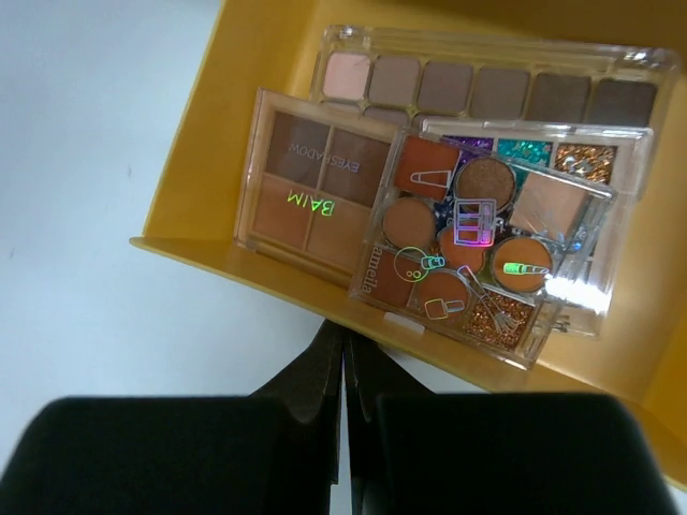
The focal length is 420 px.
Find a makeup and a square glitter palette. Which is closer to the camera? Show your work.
Makeup: pixel (316, 161), depth ≈ 16.5 cm
Square glitter palette: pixel (476, 278), depth ≈ 13.9 cm
Depths: 13.9 < 16.5
Answer: square glitter palette
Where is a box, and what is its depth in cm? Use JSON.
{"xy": [636, 364], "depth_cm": 15.3}
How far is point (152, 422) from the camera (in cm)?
3.3
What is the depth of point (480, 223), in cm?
13.9
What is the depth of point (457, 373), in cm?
11.4
